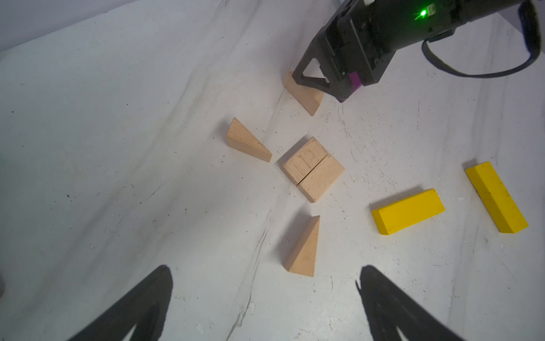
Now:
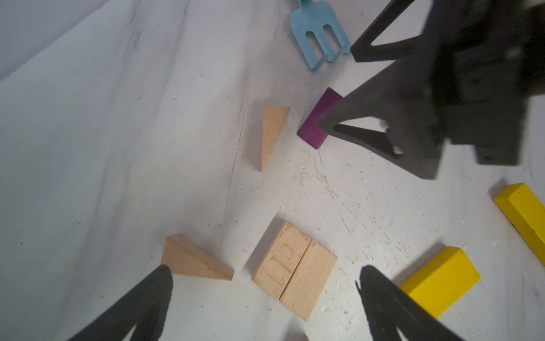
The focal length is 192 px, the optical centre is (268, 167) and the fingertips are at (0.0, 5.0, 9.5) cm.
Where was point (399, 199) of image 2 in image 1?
[394, 150]
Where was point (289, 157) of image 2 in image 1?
[320, 102]
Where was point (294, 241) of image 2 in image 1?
[316, 150]
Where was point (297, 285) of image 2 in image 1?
[313, 177]
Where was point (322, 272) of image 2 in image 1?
[332, 174]
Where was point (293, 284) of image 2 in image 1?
[310, 176]
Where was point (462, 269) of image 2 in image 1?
[432, 200]
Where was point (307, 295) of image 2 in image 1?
[319, 185]
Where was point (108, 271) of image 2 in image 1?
[181, 138]
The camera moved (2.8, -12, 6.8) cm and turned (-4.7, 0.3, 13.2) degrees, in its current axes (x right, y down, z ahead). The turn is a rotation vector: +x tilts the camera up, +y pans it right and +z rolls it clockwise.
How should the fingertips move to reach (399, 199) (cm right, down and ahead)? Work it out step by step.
Match in image 1: (394, 150)
Lens distortion: small
Without the rotation = (394, 150) rotated by (4.7, -0.3, -13.2) degrees = (386, 105)
Disparity in y = 105 - 199 = -94 px
Pixels from centre = 105 - 167 = -62 px
Depth = (focal length × move down - pixels from centre × move ahead) / disparity = (192 × (-12) - (-62) × 6.8) / (-94) = (-2304 - (-421.6)) / (-94) = -1882.4 / (-94) = 20.0 cm
Right of the camera ≈ 13.7 cm
Down from the camera ≈ 3.0 cm
From the fingertips = (right, down, depth) - fingertips = (13.7, 3.0, 20.0) - (0.0, 5.0, 9.5) = (13.7, -2.0, 10.5) cm
Between the fingers? no
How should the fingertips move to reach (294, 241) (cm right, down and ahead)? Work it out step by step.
Match in image 1: (316, 150)
Lens distortion: small
Without the rotation = (316, 150) rotated by (4.7, -0.3, -13.2) degrees = (309, 124)
Disparity in y = 124 - 241 = -117 px
Pixels from centre = 124 - 167 = -43 px
Depth = (focal length × move down - pixels from centre × move ahead) / disparity = (192 × (-12) - (-43) × 6.8) / (-117) = (-2304 - (-292.4)) / (-117) = -2011.6 / (-117) = 17.2 cm
Right of the camera ≈ 2.4 cm
Down from the camera ≈ 6.1 cm
From the fingertips = (right, down, depth) - fingertips = (2.4, 6.1, 17.2) - (0.0, 5.0, 9.5) = (2.4, 1.1, 7.7) cm
Between the fingers? no
